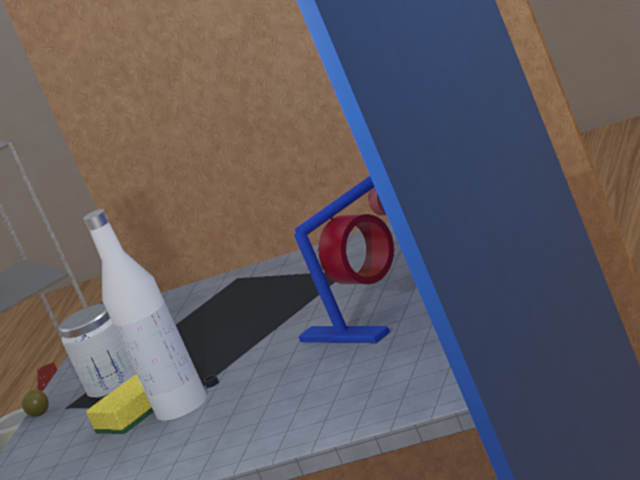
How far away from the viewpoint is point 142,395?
11.169 ft

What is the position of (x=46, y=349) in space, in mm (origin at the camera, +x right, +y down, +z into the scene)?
(-768, 308, 6896)

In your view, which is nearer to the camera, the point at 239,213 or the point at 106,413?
the point at 106,413

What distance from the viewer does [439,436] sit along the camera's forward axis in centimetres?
301.3

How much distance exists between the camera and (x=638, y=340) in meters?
3.992

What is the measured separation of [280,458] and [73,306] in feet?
13.619

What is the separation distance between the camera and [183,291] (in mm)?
3874

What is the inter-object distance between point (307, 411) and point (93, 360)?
1.508 ft

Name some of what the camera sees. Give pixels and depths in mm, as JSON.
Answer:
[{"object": "bottle", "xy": [145, 327], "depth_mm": 3317}]

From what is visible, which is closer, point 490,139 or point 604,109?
point 490,139

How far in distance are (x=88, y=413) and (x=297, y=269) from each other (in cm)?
48.2

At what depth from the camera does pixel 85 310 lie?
3.574 meters

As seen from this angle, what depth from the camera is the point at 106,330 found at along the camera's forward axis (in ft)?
11.563

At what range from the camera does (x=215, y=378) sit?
3.418m

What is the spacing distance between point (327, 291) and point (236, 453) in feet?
1.022

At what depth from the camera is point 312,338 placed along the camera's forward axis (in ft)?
11.202

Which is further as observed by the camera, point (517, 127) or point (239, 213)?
point (239, 213)

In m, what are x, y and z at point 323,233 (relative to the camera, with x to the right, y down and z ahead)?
(0.005, -0.009, 3.360)
